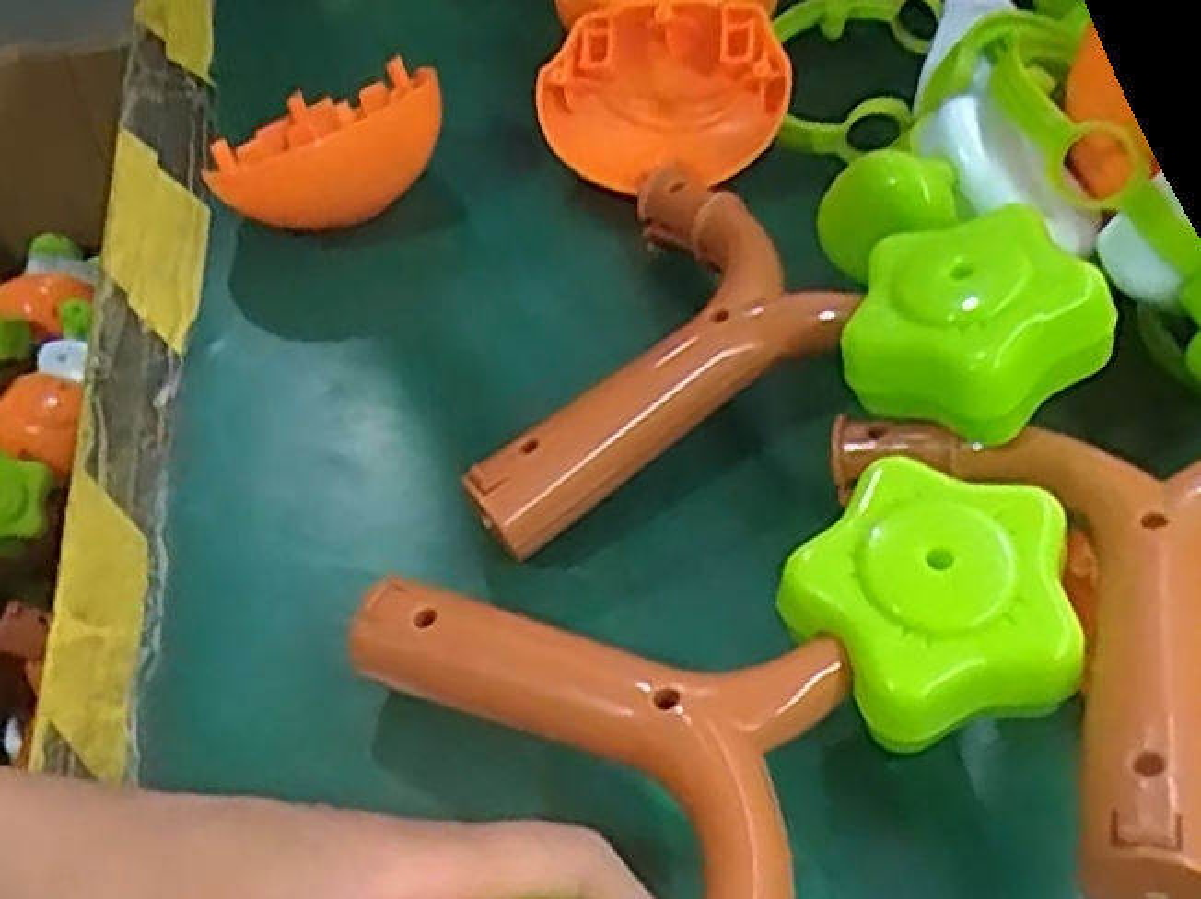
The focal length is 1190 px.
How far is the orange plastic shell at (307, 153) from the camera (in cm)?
43.7
